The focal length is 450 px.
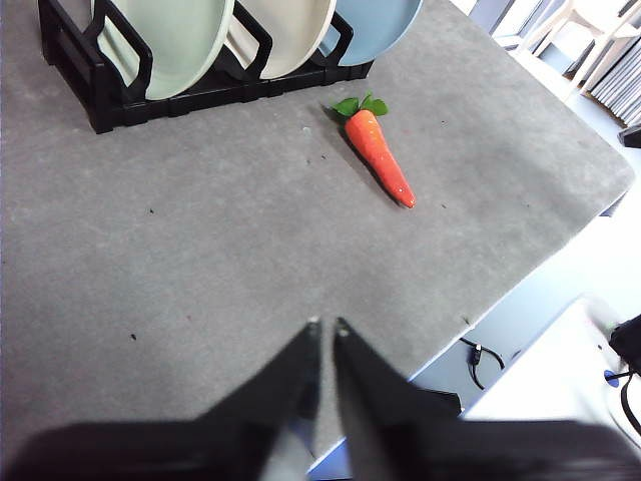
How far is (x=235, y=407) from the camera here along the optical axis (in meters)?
0.082

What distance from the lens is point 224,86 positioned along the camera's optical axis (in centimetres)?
52.1

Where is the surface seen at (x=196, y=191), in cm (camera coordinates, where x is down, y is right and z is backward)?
(-4.8, -12.8, -44.6)

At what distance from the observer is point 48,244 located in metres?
0.361

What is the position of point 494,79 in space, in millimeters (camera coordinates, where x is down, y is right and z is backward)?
(-302, 311, -855)

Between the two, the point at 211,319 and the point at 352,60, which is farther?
the point at 352,60

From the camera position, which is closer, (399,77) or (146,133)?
(146,133)

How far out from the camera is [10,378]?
11.77 inches

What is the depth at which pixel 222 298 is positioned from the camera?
1.278 feet

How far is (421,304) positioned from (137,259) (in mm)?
274

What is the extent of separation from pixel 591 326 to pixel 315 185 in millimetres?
374

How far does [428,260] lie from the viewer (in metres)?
0.510

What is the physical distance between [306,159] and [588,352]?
39.2 centimetres

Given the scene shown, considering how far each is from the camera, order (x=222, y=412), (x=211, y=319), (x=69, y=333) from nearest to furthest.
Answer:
(x=222, y=412), (x=69, y=333), (x=211, y=319)

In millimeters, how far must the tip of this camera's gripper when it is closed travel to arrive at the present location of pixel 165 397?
242

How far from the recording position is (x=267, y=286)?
41.3cm

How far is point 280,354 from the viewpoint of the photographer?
0.344 feet

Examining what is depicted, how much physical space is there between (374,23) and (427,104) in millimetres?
153

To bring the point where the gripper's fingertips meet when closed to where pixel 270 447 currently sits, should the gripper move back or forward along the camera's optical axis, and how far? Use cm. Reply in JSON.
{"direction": "back", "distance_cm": 6.4}

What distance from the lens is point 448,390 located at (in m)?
1.352

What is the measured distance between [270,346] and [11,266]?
0.204 meters

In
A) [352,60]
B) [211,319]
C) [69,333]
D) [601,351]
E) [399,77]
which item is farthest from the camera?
[399,77]

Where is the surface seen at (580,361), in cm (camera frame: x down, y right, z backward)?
(13.4, 28.1, -50.9)

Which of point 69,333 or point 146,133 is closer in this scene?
point 69,333

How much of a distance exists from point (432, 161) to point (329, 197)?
194mm

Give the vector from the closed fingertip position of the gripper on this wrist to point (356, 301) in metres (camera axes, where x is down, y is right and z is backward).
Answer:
(0.031, 0.027, -0.308)

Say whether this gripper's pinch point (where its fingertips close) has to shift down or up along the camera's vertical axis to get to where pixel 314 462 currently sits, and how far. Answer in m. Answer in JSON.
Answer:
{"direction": "down", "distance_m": 0.135}
